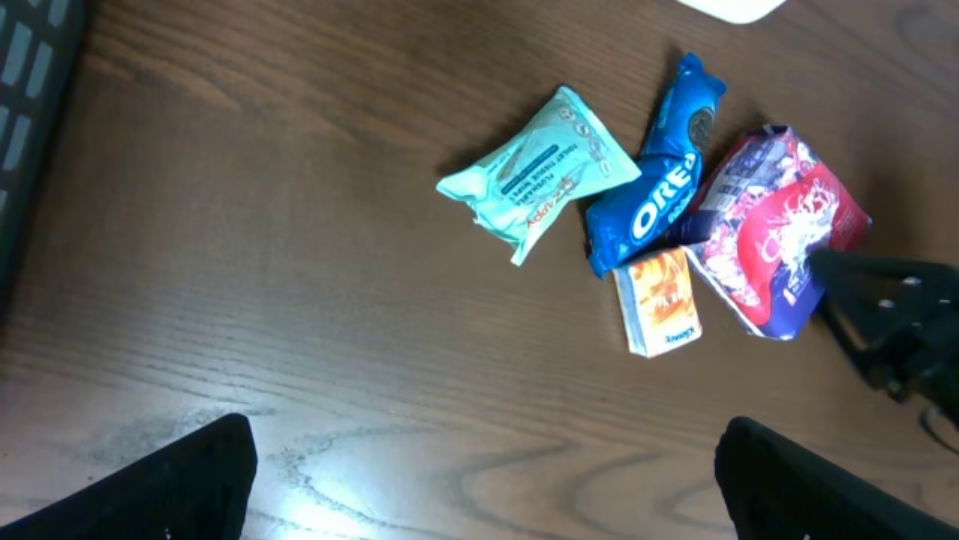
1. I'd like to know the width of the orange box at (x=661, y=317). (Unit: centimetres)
Maybe 5.4 cm.
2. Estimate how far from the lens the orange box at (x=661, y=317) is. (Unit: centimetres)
That's 36.3 cm.
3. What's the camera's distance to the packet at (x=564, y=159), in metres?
About 0.319 m.
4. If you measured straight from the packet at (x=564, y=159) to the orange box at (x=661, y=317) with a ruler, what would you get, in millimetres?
141 mm
